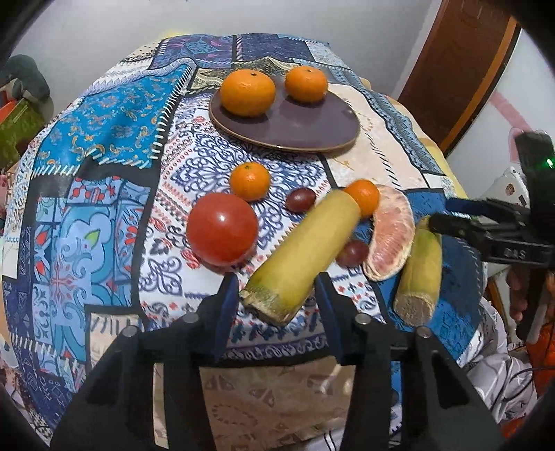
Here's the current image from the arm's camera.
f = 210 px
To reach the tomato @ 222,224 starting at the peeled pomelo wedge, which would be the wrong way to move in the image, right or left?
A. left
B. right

B

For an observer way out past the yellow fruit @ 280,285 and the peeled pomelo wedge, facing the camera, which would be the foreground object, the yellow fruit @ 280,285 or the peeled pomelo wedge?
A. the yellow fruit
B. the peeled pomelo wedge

B

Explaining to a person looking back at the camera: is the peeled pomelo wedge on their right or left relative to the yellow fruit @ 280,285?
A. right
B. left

B

